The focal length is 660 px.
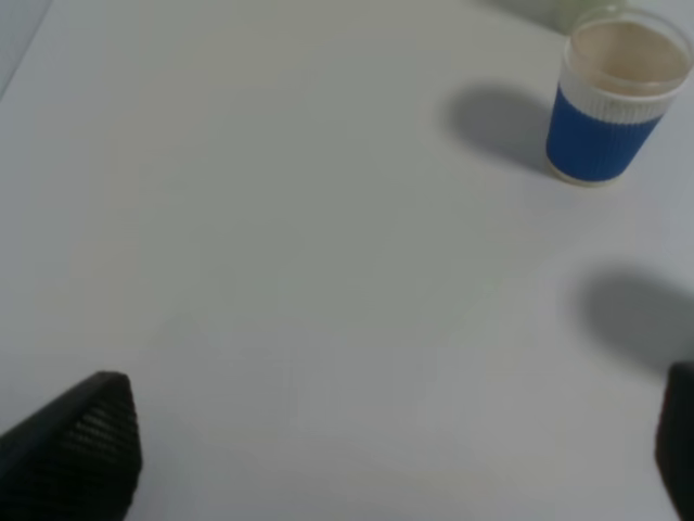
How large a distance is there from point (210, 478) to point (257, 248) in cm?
16.4

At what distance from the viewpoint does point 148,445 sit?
14.46 inches

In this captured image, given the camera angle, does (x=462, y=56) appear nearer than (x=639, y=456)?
No

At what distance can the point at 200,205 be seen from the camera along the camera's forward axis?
48.8cm

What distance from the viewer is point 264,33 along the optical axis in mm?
630

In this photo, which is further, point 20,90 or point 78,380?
point 20,90

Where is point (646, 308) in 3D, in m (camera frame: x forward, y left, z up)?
(0.427, -0.193, -0.033)

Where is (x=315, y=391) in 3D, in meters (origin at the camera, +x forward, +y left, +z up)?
(0.388, 0.018, -0.079)

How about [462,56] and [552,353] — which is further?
[462,56]

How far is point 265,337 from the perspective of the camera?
0.413 metres

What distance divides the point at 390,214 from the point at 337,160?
7.1 cm

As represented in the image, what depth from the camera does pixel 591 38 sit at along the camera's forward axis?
0.432 meters

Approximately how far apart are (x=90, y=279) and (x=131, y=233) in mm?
45

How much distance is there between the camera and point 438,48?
0.614 metres

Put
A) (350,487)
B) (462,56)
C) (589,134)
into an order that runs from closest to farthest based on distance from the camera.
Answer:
(350,487) < (589,134) < (462,56)

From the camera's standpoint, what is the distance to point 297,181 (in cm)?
50.4

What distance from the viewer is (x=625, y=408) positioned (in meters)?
0.381

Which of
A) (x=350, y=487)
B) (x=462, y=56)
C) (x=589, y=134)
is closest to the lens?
(x=350, y=487)

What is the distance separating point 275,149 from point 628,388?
1.009ft

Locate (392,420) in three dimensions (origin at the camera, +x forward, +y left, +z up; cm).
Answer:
(37.6, -2.6, -9.3)

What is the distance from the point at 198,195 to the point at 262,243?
0.070m

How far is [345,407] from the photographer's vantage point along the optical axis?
0.382 m

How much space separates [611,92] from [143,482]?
364 mm
